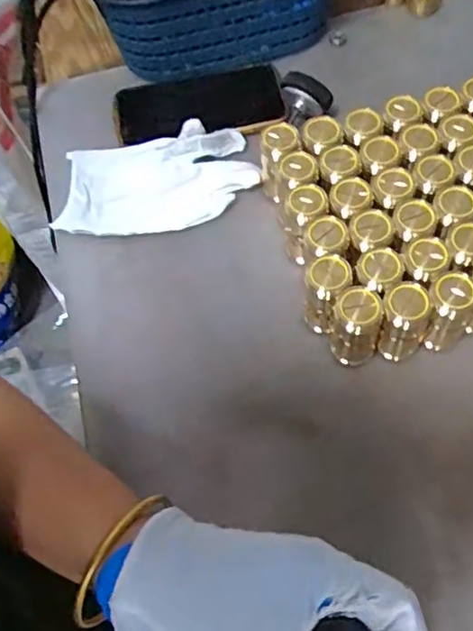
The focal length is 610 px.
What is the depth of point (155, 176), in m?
0.50
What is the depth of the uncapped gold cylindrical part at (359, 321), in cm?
42.5
